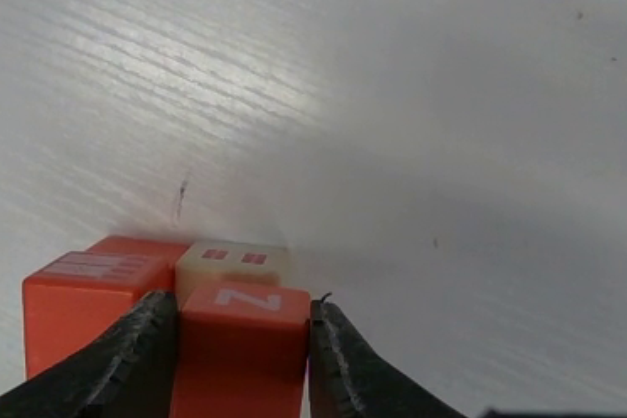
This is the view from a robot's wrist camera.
(1) Would the test x < width / 2 evaluate to true for the tan cube at <213, 262>?
[A] no [B] yes
Solution: [B] yes
(2) Which side of the tan cube at <213, 262> do I nudge, right or left, so it ends up farther from the middle of the image?
[A] right [B] left
Solution: [A] right
